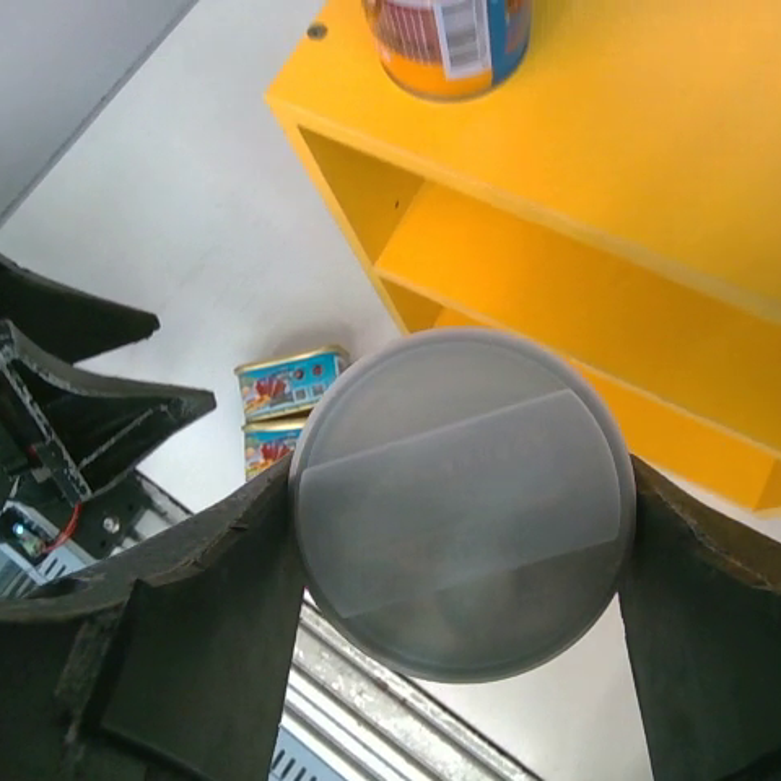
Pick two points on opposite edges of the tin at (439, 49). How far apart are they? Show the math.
True span ≈ 5.9 cm
Edges: (378, 49), (526, 49)
Span in pixels = 526 - 378 = 148 px
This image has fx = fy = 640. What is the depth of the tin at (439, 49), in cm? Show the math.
Depth = focal length * true span / span in pixels = 640 * 5.9 / 148 = 25.5 cm
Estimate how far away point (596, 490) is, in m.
0.115
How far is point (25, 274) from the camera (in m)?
0.336
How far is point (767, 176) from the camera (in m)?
0.239
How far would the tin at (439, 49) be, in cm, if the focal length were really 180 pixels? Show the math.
Depth = focal length * true span / span in pixels = 180 * 5.9 / 148 = 7.2 cm
